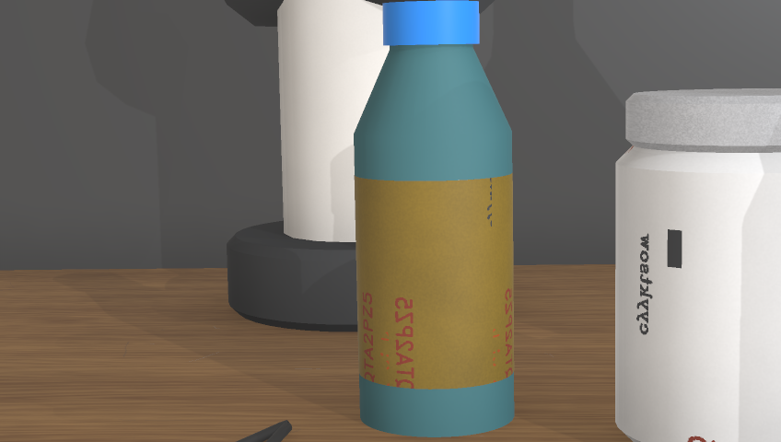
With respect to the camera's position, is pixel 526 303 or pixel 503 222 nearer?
pixel 503 222

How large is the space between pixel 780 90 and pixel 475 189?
0.304 ft

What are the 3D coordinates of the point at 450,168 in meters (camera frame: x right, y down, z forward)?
(0.018, -0.015, 0.394)

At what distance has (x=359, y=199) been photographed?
1.346 feet

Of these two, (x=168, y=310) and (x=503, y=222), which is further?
(x=168, y=310)

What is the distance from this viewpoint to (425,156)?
0.393 m

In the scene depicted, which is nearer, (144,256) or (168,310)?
(168,310)

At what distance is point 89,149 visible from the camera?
0.730 metres

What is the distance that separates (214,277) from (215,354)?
7.21 inches

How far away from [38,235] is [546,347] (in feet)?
1.110

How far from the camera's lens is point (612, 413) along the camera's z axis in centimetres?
42.6

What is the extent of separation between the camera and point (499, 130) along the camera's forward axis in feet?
1.321

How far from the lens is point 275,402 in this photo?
447 millimetres

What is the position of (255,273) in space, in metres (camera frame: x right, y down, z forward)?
(-0.058, 0.023, 0.572)

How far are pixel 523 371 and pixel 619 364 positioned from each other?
0.101 metres

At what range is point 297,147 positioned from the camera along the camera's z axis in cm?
58.5

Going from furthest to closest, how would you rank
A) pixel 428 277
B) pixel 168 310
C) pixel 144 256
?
pixel 144 256
pixel 168 310
pixel 428 277

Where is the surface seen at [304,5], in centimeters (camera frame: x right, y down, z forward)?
(-3.7, -9.3, 57.2)

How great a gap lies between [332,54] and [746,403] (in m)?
0.274

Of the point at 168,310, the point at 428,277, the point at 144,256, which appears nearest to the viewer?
the point at 428,277

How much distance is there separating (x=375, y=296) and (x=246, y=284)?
18.1 centimetres

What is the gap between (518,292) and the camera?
642mm

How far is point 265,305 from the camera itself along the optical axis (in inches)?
22.40
